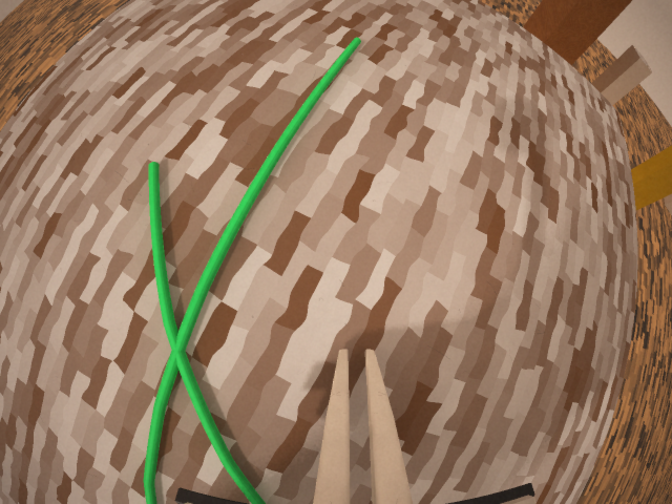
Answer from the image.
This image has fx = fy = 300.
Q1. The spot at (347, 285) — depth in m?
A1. The spot at (347, 285) lies at roughly 0.146 m from the camera.

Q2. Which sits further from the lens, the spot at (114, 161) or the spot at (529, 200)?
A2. Comparing the spot at (114, 161) and the spot at (529, 200), the more distant object is the spot at (529, 200).

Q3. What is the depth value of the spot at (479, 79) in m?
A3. From the lens, the spot at (479, 79) is about 0.206 m away.

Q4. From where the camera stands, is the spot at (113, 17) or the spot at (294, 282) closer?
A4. Measured from the camera, the closer of the spot at (113, 17) and the spot at (294, 282) is the spot at (294, 282).

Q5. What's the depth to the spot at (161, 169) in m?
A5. Relative to the camera, the spot at (161, 169) sits at a depth of 0.146 m.

